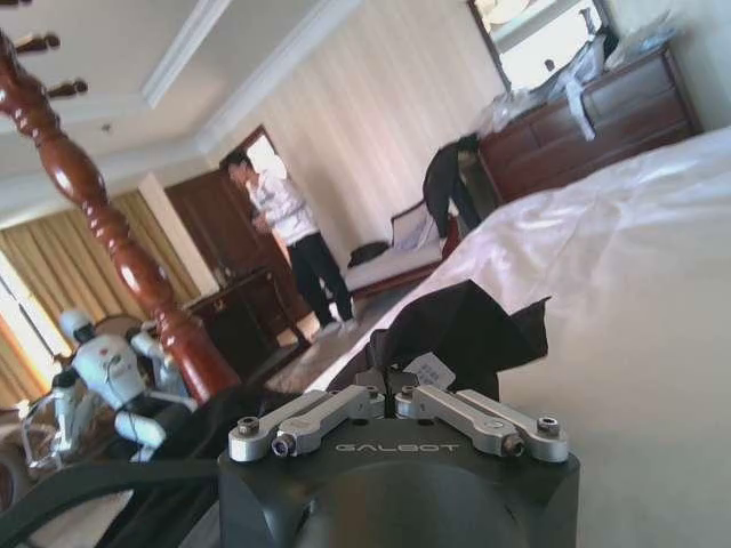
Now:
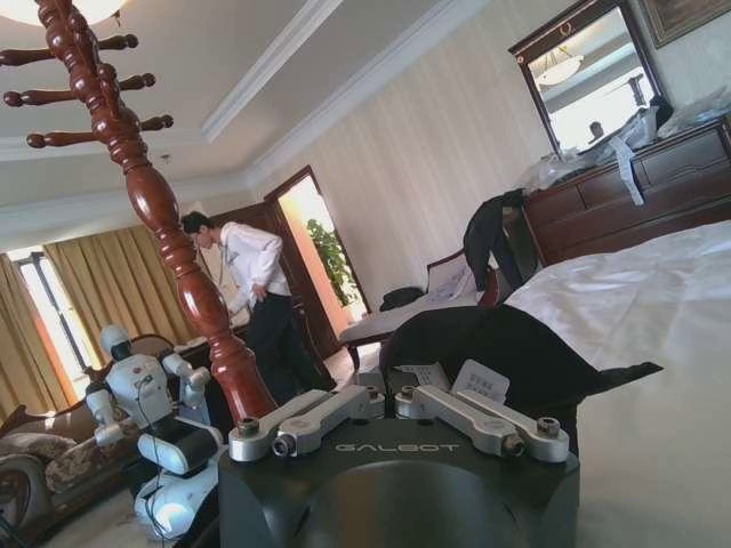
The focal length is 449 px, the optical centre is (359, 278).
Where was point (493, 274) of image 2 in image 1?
[454, 221]
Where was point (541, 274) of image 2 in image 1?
[494, 215]
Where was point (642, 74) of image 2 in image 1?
[591, 5]
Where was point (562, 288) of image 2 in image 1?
[511, 228]
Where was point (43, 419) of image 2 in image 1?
[16, 411]
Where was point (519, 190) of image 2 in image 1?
[473, 134]
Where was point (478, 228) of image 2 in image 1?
[435, 177]
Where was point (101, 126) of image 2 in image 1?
[1, 96]
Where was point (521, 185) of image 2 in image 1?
[475, 129]
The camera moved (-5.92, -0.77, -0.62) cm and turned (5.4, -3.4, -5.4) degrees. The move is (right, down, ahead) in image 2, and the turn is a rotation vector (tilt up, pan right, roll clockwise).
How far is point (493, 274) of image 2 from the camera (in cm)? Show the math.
Same point in image 1: (454, 221)
Lens distortion: small
Corrected for the turn = (454, 221) rotated by (-5.4, 3.4, 5.4) degrees = (484, 274)
Shift in x = 484 - 493 = -9 px, too small to triangulate
Depth by eye: about 300.7 cm
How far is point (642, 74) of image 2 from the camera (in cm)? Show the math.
Same point in image 1: (591, 5)
Lens distortion: small
Corrected for the turn = (591, 5) rotated by (-5.4, 3.4, 5.4) degrees = (636, 75)
Shift in x = 636 - 642 = -6 px, too small to triangulate
Depth by eye: about 273.4 cm
